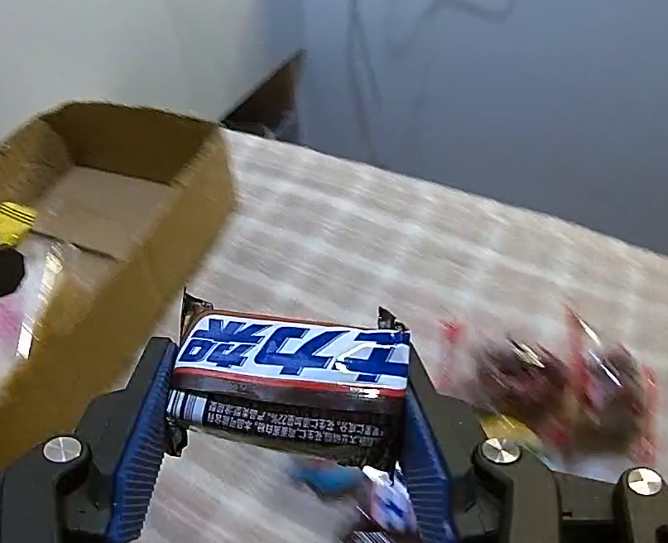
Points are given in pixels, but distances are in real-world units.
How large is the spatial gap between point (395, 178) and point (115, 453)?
0.307 metres

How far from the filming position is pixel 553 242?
30.9 centimetres

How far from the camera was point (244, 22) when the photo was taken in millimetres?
619

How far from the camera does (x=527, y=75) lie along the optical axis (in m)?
0.647

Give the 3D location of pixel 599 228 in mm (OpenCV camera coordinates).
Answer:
(438, -61, 755)

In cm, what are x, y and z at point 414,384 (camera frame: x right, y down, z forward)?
(1.6, 2.2, 9.8)

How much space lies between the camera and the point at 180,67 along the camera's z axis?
541mm

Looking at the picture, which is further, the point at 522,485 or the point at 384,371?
the point at 384,371

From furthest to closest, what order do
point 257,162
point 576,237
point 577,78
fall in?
point 577,78 → point 257,162 → point 576,237

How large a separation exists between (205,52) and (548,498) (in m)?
0.617

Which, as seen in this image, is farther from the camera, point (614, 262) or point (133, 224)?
point (133, 224)

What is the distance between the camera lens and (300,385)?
0.096m

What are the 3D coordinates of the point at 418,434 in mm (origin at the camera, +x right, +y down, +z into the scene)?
(15, 29, 87)

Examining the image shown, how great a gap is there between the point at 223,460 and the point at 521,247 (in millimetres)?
214

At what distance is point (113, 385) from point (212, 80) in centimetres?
47.3

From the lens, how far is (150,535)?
198 millimetres

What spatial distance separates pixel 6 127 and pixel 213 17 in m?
0.307

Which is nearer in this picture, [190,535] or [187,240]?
[190,535]

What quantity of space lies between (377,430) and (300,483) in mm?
142

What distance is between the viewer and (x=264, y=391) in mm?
97

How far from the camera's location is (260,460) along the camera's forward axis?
0.742ft

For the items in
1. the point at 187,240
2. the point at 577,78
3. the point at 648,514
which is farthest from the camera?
the point at 577,78

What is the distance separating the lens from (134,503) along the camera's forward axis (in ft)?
0.235
